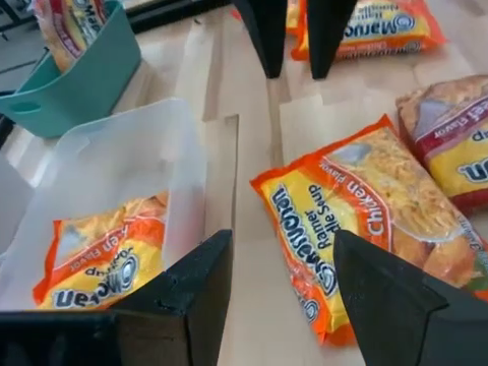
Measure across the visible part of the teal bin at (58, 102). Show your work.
Physical size ≈ 19.0 cm
Edge pixels: (17, 123), (135, 38)
Size in the image = √((135 − 17)² + (123 − 38)²) = 145 px
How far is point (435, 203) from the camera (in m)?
0.195
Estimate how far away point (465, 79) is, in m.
0.250
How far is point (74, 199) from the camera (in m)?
0.304
